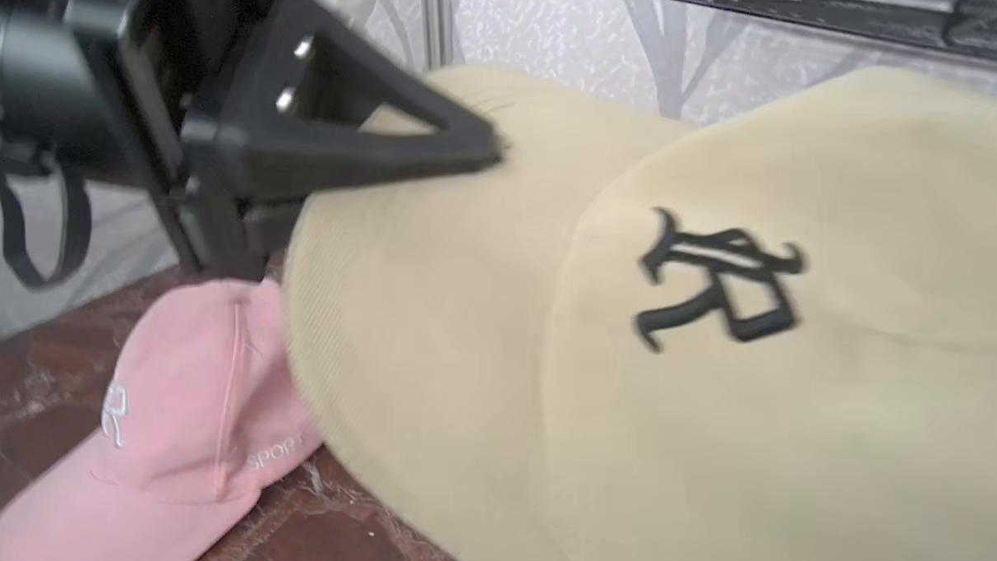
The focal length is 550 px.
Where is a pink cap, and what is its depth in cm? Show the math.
Position in the image: (163, 468)
Endpoints: (105, 396), (229, 530)
Size in the image = sqrt((229 - 105)^2 + (530 - 396)^2) = 183 px
Physical size ≈ 12.4 cm
Depth = focal length * physical size / size in the image = 550 * 12.4 / 183 = 37.3 cm
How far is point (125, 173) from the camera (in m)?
0.161
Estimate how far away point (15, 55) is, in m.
0.148
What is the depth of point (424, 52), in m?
0.860
